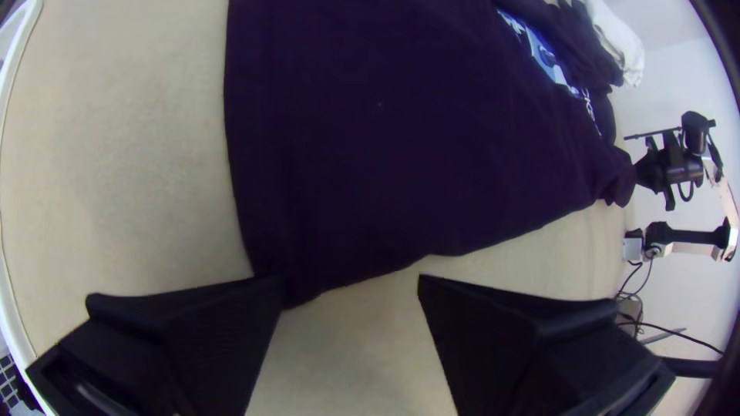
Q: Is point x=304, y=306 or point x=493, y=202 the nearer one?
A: Point x=304, y=306 sits closer.
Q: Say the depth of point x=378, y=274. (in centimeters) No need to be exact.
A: Maybe 13 cm.
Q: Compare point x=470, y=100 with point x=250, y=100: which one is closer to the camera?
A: Point x=250, y=100 is nearer.
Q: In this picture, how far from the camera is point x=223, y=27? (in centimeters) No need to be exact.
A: Roughly 11 cm.
